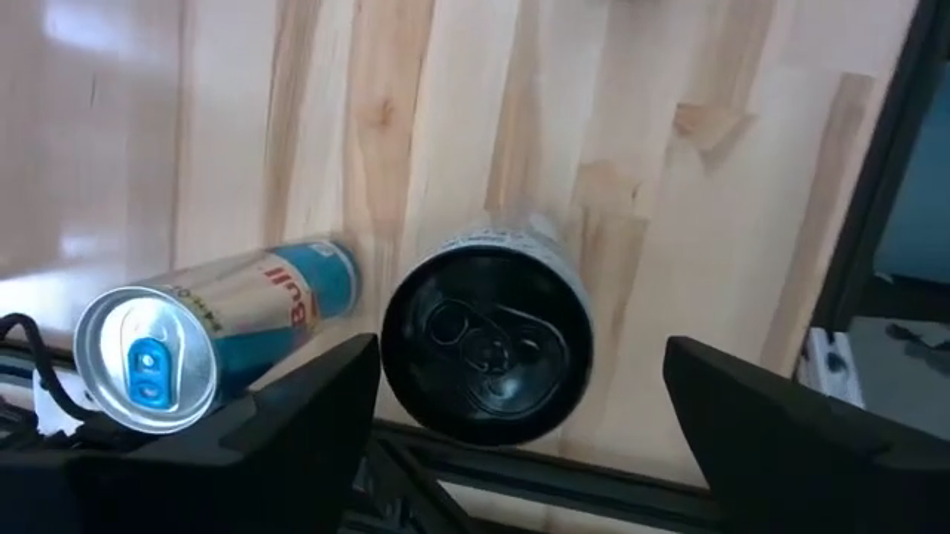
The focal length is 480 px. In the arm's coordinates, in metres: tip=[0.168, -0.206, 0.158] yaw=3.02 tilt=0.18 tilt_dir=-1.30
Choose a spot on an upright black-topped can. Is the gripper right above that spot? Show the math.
Upright black-topped can: pixel (489, 352)
Going straight down, the gripper lands at: (523, 343)
Offset right in the image ≈ -0.009 m
Offset up in the image ≈ -0.002 m
Image right, in the arm's axes = (cos(yaw), sin(yaw)) = (cos(3.02), sin(3.02)) = (-0.993, 0.121)
Image up, in the arm's axes = (-sin(yaw), cos(yaw)) = (-0.121, -0.993)
Move = offset right × image right + offset up × image up = -0.009 × (-0.993, 0.121) + (-0.002) × (-0.121, -0.993) = (0.009, 0.001) m
Target = tip + move = (0.168, -0.206) + (0.009, 0.001) = (0.177, -0.205) m
Distance to move = √(0.009² + 0.001²) = 0.009 m
Lined up (within 0.02 m)? 0.009 < 0.02, so yes
